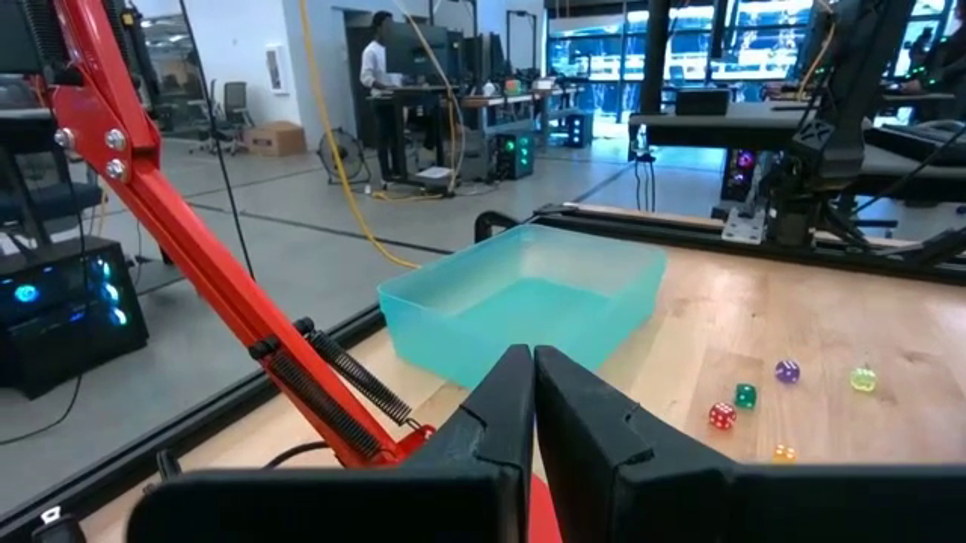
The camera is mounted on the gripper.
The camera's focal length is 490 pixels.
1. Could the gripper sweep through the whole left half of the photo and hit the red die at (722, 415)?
no
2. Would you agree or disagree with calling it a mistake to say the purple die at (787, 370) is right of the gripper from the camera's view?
disagree
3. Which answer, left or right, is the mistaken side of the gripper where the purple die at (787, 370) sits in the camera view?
left
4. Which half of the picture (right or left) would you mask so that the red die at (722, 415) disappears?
right
